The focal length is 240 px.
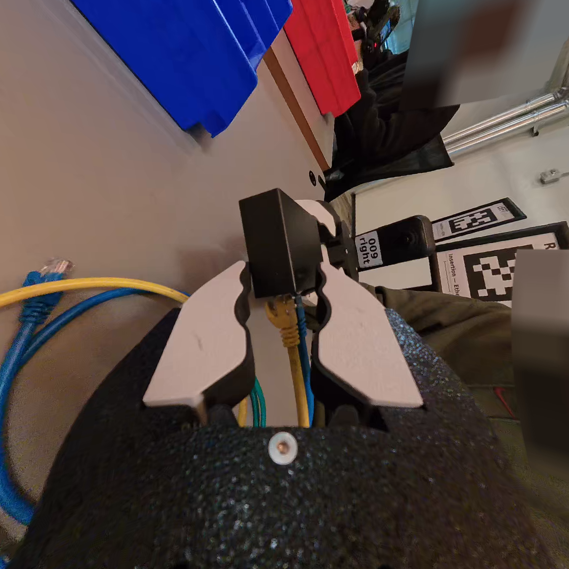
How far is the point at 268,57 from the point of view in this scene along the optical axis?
0.44 meters

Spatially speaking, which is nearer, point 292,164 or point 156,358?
point 156,358

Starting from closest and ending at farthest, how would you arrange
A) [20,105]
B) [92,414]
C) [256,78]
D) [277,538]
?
1. [277,538]
2. [92,414]
3. [20,105]
4. [256,78]

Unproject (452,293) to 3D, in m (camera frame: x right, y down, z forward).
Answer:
(0.503, 0.027, 0.716)

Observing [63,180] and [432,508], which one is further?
[63,180]

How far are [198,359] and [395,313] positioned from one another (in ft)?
0.23

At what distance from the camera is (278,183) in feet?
1.34

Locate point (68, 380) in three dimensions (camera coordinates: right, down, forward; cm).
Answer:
(-13.2, 5.8, 14.5)

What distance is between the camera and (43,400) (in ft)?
0.45

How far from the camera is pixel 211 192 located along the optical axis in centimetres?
27.3

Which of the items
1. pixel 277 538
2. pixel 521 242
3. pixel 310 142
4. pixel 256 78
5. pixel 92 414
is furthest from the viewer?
pixel 521 242

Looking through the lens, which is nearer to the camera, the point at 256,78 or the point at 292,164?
the point at 256,78

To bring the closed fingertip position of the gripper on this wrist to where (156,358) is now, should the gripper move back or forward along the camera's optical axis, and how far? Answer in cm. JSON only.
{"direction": "back", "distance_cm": 7.1}

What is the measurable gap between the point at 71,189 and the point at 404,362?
22.1 cm

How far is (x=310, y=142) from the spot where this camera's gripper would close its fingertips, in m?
0.54

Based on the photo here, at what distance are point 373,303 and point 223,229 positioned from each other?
22.6cm

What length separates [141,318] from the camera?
18.6 cm

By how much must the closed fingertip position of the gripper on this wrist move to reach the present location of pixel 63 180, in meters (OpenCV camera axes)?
(-0.148, -0.059, 0.016)

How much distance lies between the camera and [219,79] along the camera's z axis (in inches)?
7.94

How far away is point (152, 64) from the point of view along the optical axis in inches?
8.05

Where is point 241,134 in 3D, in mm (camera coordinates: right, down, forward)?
(-61, -213, 339)

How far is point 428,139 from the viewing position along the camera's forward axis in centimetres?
90.6

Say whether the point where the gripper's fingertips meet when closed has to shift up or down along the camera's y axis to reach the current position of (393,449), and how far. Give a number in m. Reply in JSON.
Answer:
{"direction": "down", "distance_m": 0.044}

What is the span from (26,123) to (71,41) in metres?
0.09

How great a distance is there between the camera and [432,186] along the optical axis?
3.24 metres

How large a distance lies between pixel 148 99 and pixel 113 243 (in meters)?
0.15

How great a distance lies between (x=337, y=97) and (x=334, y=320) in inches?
27.90
